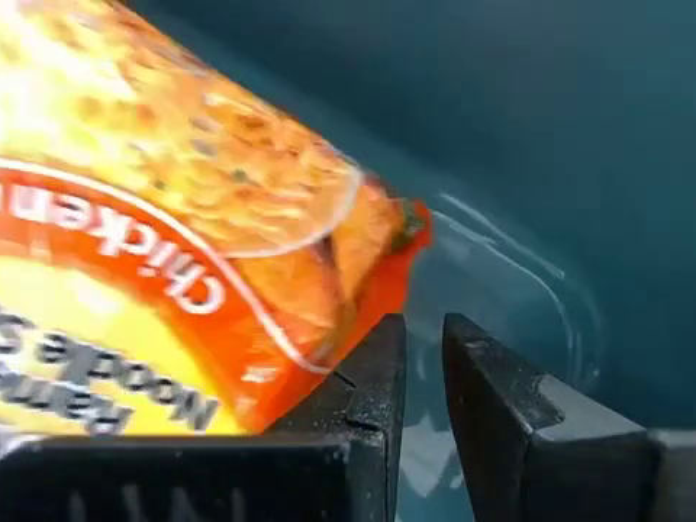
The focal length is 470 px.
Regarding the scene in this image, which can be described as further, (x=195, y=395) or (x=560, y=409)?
(x=195, y=395)

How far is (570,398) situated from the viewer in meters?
0.065

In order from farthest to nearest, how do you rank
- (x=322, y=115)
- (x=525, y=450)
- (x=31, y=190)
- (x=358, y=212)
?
(x=322, y=115) → (x=358, y=212) → (x=31, y=190) → (x=525, y=450)

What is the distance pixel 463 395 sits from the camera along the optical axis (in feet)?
0.288

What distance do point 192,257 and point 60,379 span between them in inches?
1.41

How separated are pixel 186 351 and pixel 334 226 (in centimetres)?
4.7

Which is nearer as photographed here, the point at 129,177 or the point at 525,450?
the point at 525,450

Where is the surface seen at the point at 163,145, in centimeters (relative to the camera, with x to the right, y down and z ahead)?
(-4.2, -2.6, 11.2)

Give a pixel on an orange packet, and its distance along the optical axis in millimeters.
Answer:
(145, 276), 109 millimeters

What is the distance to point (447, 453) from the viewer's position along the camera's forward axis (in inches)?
5.99

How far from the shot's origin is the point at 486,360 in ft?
0.261

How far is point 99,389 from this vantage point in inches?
4.16

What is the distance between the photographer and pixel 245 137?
119mm

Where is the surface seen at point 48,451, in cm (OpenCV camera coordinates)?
(-2.3, 1.4, 3.8)

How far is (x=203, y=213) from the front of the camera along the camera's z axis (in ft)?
0.373

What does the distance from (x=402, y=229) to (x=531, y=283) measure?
59mm

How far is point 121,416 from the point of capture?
10.6 centimetres
